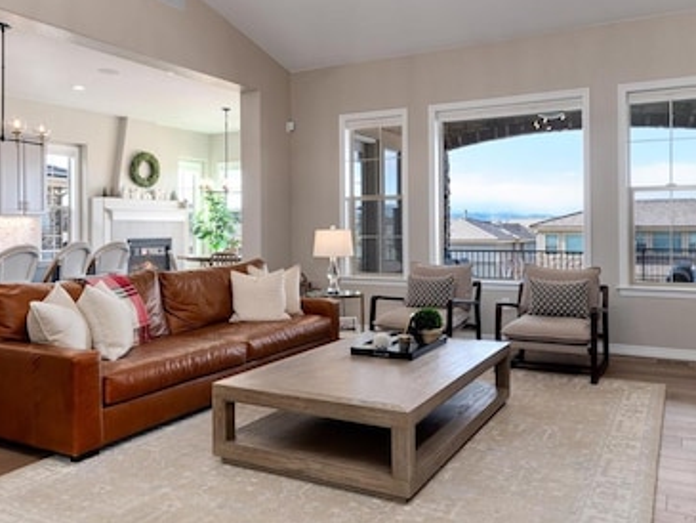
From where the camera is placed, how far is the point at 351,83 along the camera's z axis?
6.86 meters

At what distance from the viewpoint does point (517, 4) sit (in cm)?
541

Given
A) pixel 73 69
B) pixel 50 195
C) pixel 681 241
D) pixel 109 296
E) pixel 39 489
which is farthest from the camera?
pixel 50 195

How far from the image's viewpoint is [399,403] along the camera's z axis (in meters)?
2.74

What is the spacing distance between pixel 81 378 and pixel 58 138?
677 cm

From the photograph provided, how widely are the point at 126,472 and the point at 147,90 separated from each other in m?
6.28

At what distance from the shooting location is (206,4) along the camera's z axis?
234 inches

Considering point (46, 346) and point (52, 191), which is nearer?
point (46, 346)

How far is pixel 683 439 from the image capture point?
344 centimetres

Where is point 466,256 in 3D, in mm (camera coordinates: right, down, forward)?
(1258, -59, 6570)

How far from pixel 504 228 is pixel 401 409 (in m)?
4.01

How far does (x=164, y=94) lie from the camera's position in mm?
8374

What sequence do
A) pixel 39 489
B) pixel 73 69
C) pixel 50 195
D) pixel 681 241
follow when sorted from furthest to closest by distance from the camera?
pixel 50 195 → pixel 73 69 → pixel 681 241 → pixel 39 489

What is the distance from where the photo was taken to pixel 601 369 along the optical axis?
4.99 metres

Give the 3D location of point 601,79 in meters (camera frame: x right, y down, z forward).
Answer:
(2.34, -1.68, 5.59)

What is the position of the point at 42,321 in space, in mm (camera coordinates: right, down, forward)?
(-1639, 317, 3398)

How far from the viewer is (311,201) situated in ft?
23.5

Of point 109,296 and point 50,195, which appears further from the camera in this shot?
point 50,195

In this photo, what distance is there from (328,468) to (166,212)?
8.27 meters

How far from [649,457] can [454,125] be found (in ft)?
13.6

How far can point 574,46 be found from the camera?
5694 mm

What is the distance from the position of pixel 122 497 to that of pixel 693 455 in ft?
9.19

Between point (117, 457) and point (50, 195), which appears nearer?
point (117, 457)
